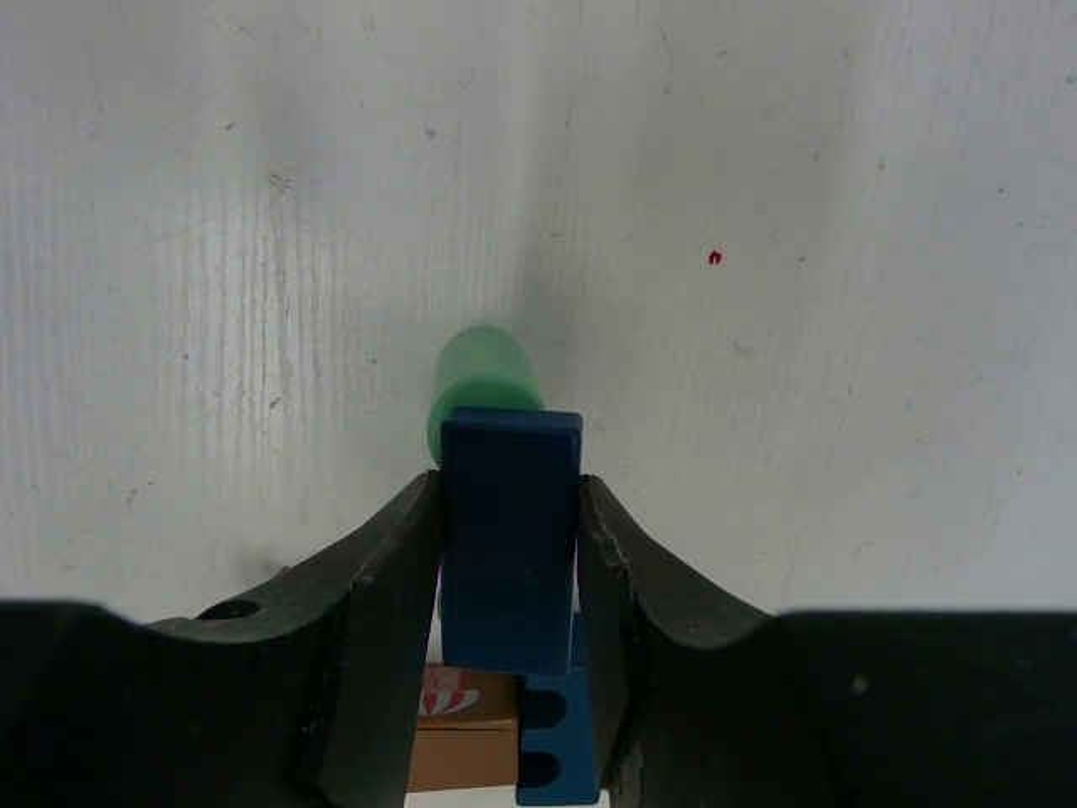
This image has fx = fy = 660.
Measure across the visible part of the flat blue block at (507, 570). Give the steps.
Real span ≈ 6.2 cm
Edge pixels: (504, 673), (512, 410)
Apparent span = sqrt((512 - 504)^2 + (673 - 410)^2) = 263 px
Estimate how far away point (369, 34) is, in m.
0.179
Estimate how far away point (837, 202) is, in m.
0.205
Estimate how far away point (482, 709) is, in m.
0.219
